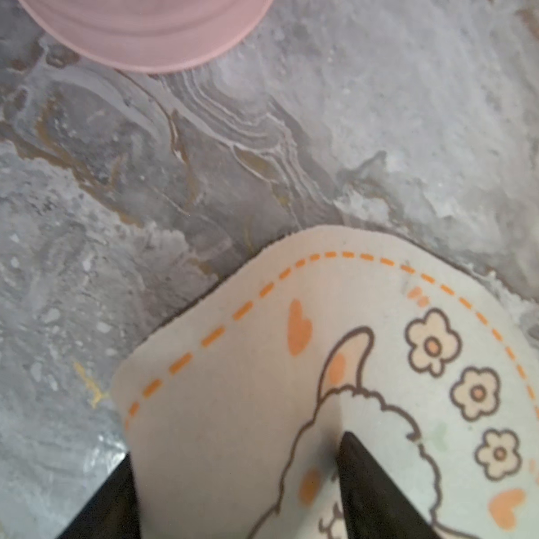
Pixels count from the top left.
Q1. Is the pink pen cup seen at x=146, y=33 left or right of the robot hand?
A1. left

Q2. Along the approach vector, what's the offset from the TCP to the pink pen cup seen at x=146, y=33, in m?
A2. 0.045

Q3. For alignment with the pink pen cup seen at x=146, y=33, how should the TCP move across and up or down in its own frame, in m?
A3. 0.030 to the left, then 0.106 up

